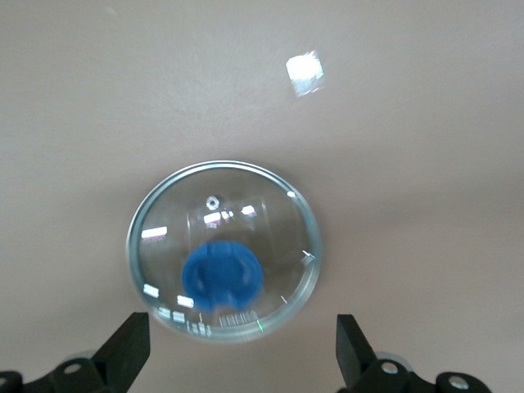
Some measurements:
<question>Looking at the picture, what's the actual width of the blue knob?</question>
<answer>Edge to edge, the blue knob spans 6.0 centimetres.</answer>
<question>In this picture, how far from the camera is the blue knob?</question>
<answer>From where the picture was taken, the blue knob is about 23.5 centimetres away.</answer>
